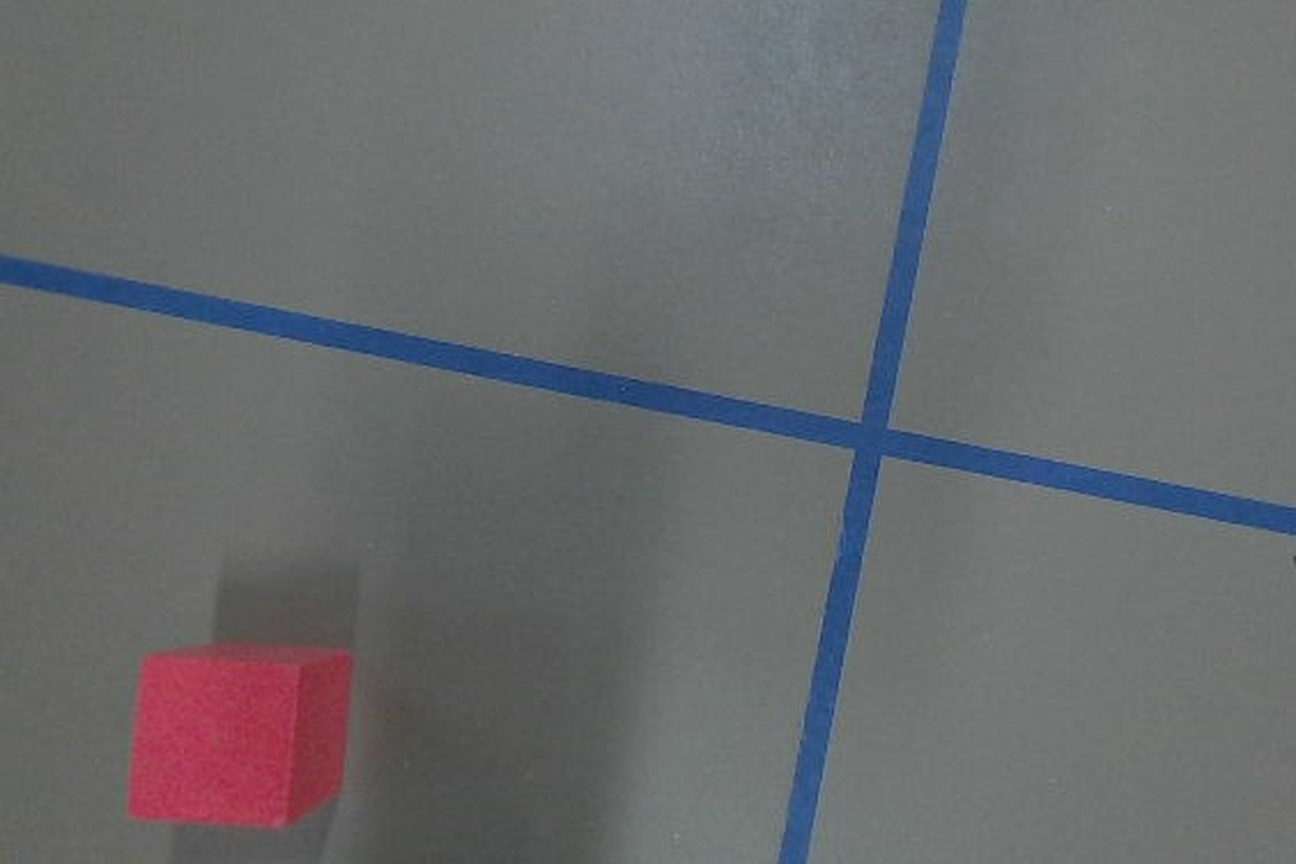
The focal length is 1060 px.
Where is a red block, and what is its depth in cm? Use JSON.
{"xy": [242, 722], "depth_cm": 32.4}
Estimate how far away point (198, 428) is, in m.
0.39
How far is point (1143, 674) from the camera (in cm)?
38.8
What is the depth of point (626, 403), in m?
0.39
